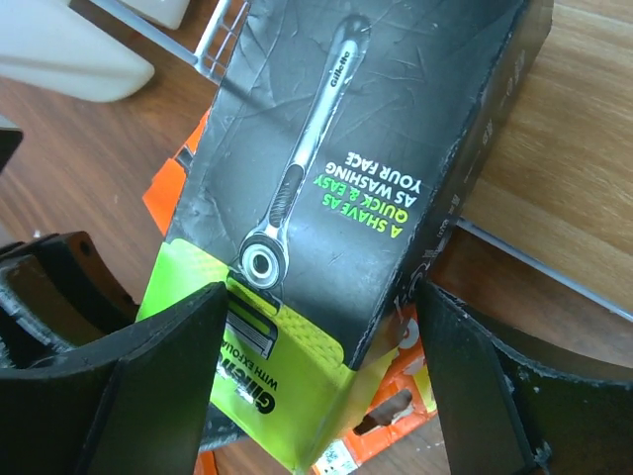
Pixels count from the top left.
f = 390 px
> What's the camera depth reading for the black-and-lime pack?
12.7 centimetres.
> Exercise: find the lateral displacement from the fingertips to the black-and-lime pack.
Right 1.3 centimetres.
